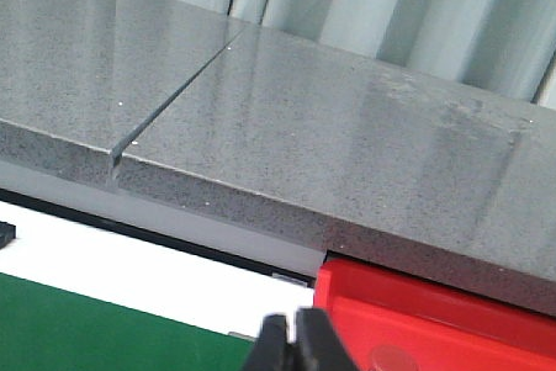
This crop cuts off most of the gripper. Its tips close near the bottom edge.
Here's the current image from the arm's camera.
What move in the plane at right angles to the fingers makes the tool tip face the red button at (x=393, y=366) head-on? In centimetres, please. 7 to the right, 20 down
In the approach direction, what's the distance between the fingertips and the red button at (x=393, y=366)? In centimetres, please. 27
